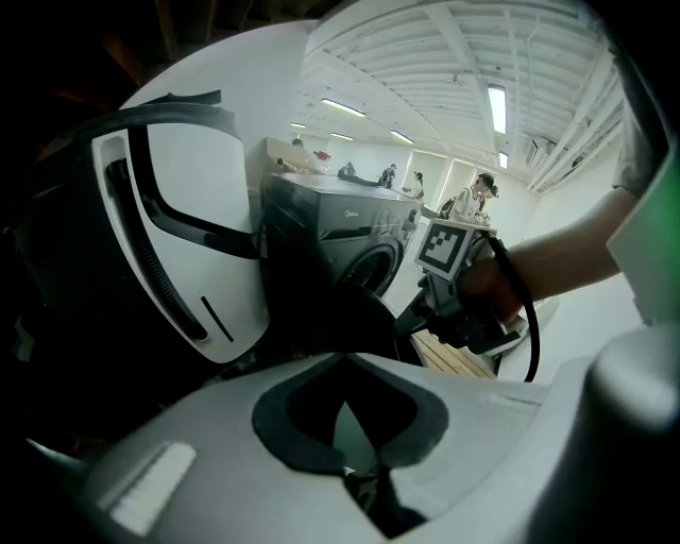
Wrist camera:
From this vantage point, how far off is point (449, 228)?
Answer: Roughly 0.161 meters.
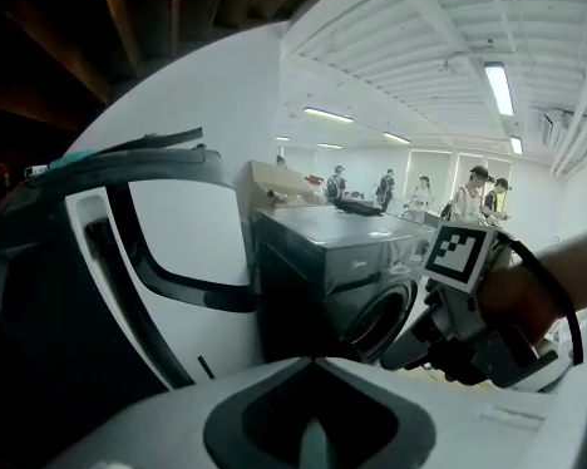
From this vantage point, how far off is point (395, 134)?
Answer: Roughly 4.548 meters.
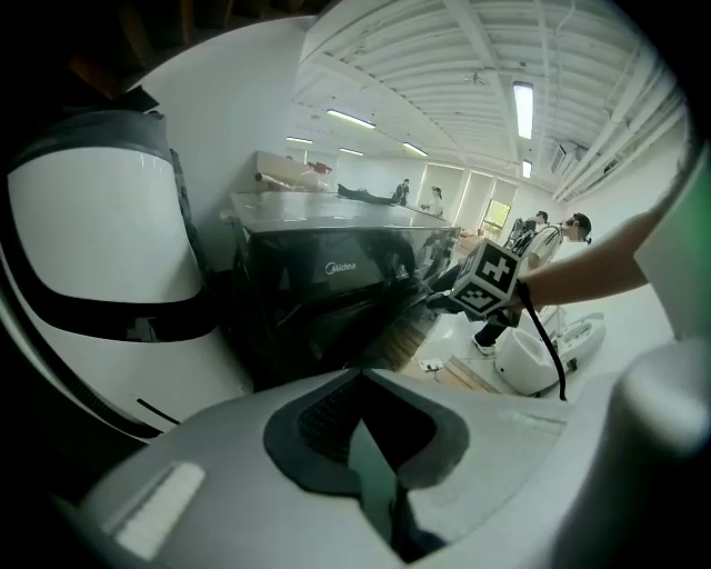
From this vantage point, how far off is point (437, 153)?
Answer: Roughly 3.991 meters.
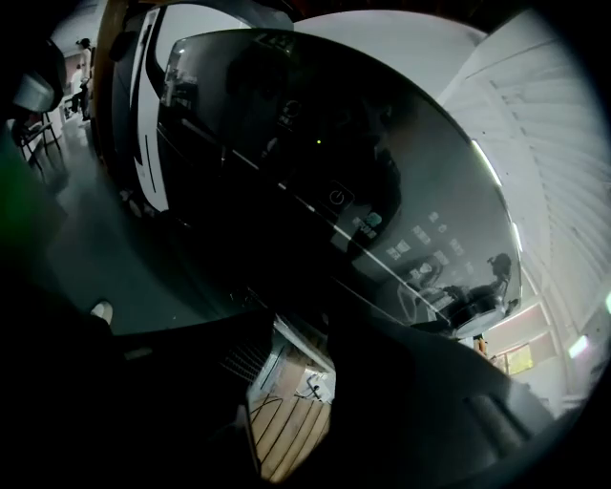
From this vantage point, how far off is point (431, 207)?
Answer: Roughly 0.064 meters.
